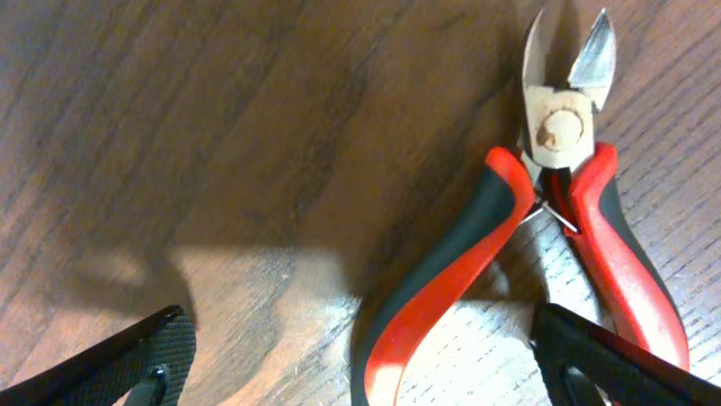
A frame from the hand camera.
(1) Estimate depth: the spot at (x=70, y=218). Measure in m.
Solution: roughly 0.091 metres
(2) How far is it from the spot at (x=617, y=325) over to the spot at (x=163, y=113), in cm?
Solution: roughly 11.7 centimetres
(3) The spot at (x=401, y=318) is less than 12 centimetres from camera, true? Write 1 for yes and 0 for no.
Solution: 1
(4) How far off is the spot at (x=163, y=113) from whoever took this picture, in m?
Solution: roughly 0.082 metres
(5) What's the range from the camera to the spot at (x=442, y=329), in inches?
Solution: roughly 3.8 inches
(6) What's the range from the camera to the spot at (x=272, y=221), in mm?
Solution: roughly 89 millimetres
